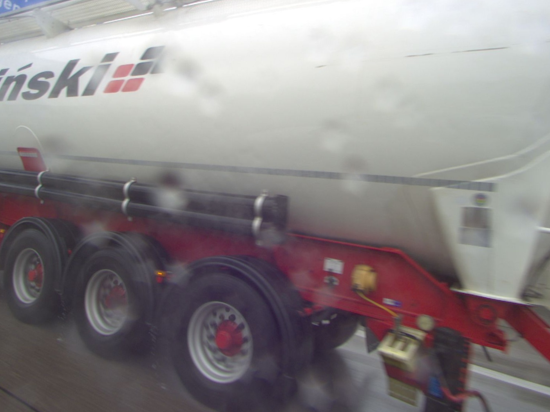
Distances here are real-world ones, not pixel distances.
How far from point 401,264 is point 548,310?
0.83m

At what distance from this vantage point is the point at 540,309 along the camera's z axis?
234 centimetres

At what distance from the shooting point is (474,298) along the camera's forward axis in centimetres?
257

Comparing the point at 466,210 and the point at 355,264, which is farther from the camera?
the point at 355,264

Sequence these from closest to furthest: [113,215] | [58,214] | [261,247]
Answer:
[261,247], [113,215], [58,214]

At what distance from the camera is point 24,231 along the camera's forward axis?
4.83 m

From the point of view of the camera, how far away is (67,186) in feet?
13.5

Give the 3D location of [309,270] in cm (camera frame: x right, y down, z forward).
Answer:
(26, 47, 293)

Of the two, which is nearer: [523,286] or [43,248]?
[523,286]

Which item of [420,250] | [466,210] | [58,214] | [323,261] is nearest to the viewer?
[466,210]

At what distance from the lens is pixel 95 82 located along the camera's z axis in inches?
149

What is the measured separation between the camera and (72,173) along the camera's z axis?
162 inches

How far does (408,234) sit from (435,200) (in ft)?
1.00

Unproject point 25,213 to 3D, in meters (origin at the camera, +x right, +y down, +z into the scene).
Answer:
(-2.88, 0.08, 4.26)

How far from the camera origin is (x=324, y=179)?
2.75 metres

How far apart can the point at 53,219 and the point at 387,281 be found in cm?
407

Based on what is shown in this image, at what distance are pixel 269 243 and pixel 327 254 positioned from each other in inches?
20.5

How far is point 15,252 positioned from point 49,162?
1255 mm

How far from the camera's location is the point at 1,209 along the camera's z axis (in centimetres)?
466

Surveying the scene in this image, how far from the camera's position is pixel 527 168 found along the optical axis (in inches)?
88.5

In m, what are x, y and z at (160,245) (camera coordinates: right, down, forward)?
(-1.15, 0.38, 3.79)

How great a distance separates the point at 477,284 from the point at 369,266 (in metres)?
0.67

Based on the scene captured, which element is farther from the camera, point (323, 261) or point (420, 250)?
point (323, 261)
